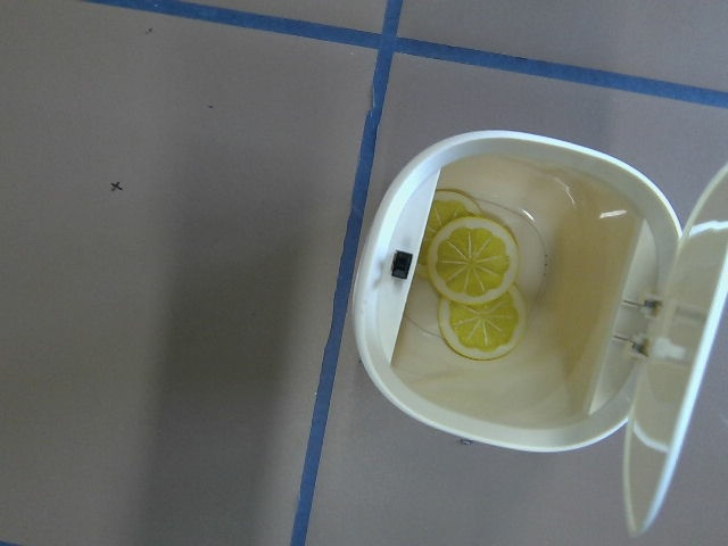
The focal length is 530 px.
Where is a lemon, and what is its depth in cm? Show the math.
Position in the image: (481, 332)
Opposite edges: (441, 333), (523, 319)
Apparent size = sqrt((523 - 441)^2 + (333 - 319)^2) = 83 px
Real size: about 5.7 cm
Distance from the camera = focal length * real size / apparent size = 530 * 5.7 / 83 = 36.4 cm
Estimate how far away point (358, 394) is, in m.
0.370
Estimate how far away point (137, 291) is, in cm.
37.0
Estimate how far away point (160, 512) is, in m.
0.381
